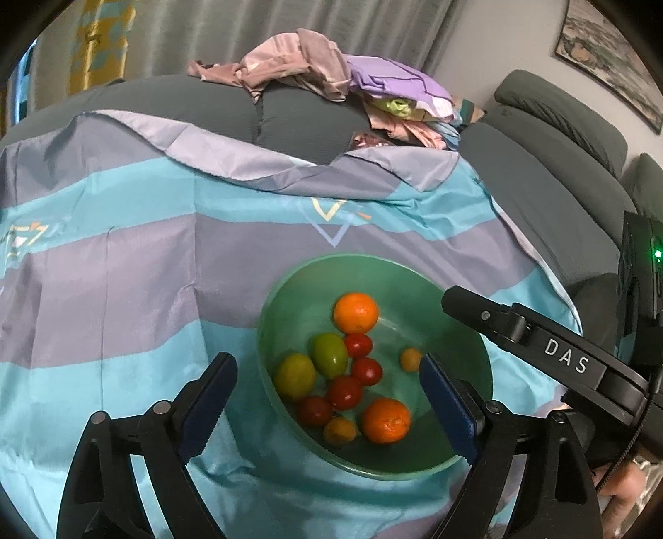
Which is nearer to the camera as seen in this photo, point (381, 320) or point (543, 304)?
point (381, 320)

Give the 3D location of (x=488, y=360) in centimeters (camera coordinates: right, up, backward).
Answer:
(14.6, -7.0, -19.6)

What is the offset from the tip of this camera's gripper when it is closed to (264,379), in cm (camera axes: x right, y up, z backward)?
(-3.8, -2.0, -0.8)

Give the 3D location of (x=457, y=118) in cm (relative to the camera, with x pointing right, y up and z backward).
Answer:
(39.0, 50.8, -58.9)

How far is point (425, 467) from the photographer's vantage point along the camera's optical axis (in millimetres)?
139

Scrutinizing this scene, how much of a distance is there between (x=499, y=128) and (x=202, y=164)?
88.4 cm

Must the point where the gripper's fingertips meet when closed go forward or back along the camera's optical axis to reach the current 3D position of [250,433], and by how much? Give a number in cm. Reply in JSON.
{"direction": "forward", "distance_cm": 2.5}

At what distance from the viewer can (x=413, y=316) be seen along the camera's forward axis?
27.3 cm

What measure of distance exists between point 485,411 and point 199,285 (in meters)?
0.242

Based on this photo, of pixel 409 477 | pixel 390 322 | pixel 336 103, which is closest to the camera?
pixel 409 477

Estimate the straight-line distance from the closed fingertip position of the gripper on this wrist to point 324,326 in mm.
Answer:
129

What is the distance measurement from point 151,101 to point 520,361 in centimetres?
82.3

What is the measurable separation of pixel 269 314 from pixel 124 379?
0.159m

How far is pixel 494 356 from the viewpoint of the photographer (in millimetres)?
328

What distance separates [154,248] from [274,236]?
6.28 inches

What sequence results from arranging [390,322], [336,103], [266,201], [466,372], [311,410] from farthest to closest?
[336,103], [266,201], [390,322], [466,372], [311,410]

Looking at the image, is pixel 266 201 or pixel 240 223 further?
pixel 266 201

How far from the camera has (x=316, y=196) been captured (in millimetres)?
437

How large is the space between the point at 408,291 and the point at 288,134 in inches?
17.01

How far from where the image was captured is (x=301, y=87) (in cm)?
45.1

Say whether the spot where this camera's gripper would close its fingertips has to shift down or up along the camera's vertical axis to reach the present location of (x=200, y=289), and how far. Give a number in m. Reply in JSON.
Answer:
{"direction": "up", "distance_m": 0.031}

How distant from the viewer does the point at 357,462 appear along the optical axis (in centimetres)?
16.6

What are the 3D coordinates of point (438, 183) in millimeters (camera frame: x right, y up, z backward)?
(260, 243, -540)

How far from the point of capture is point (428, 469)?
0.121m

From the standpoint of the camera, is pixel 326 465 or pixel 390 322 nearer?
pixel 326 465

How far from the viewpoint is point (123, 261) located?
0.750 feet

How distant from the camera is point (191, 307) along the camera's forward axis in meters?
0.205
